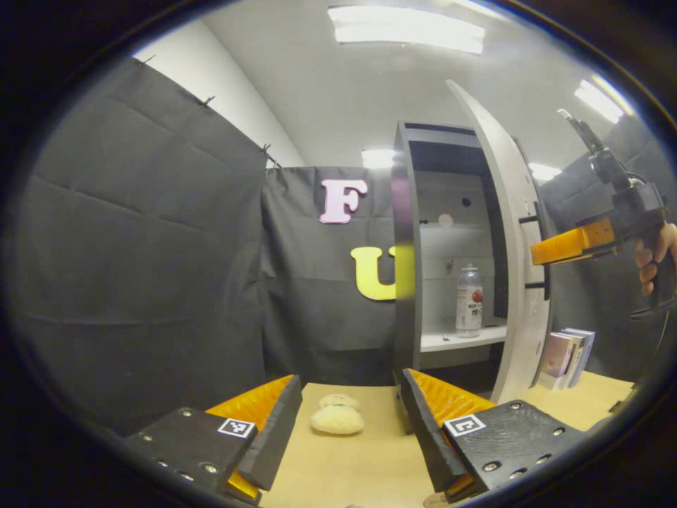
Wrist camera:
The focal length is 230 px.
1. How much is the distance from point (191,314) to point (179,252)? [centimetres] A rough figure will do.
roughly 27 centimetres
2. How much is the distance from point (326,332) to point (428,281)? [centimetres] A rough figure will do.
roughly 63 centimetres
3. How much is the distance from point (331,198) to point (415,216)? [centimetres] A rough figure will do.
roughly 98 centimetres
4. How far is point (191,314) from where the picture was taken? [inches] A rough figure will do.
roughly 28 inches
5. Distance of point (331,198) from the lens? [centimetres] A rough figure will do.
roughly 137 centimetres
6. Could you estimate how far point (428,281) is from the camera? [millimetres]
roughly 722 millimetres
